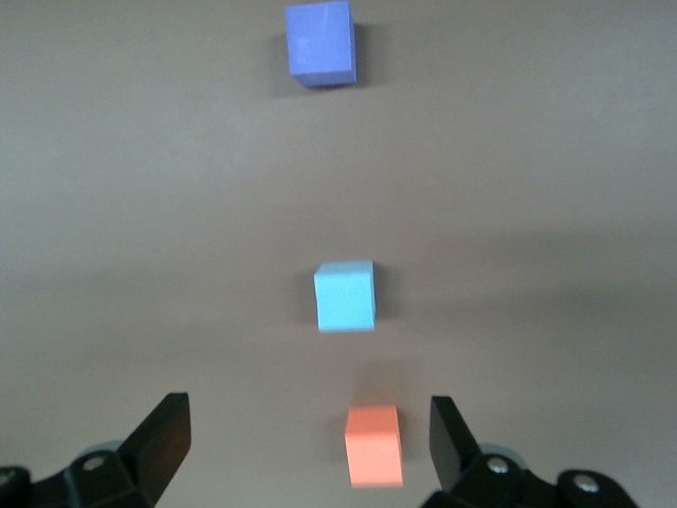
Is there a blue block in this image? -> yes
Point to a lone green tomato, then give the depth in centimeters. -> not found
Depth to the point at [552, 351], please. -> 48.0 cm
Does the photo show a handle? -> no
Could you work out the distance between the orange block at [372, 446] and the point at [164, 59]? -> 49.9 cm
